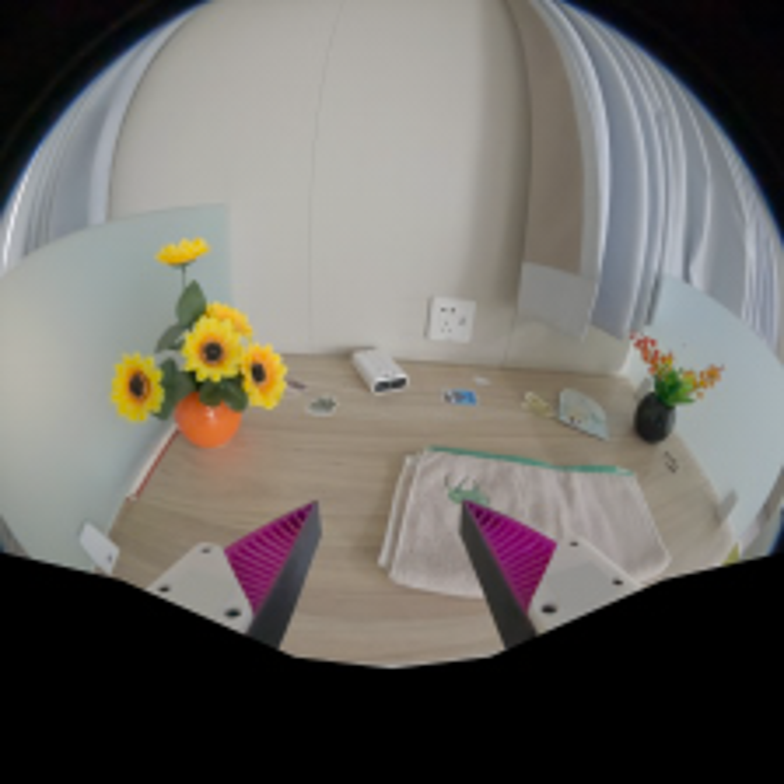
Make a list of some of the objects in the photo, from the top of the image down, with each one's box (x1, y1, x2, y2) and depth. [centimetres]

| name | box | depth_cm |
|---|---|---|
| yellow sunflower | [158, 238, 210, 266] | 23.1 |
| white wall socket | [427, 298, 476, 343] | 58.5 |
| yellow sunflower | [206, 301, 252, 336] | 31.3 |
| yellow sunflower | [182, 315, 242, 382] | 26.2 |
| yellow sunflower | [242, 343, 287, 410] | 30.8 |
| white power bank | [354, 350, 410, 396] | 52.0 |
| blue sticker | [444, 388, 480, 406] | 53.3 |
| orange vase | [175, 392, 242, 448] | 33.0 |
| beige towel | [378, 452, 668, 598] | 29.6 |

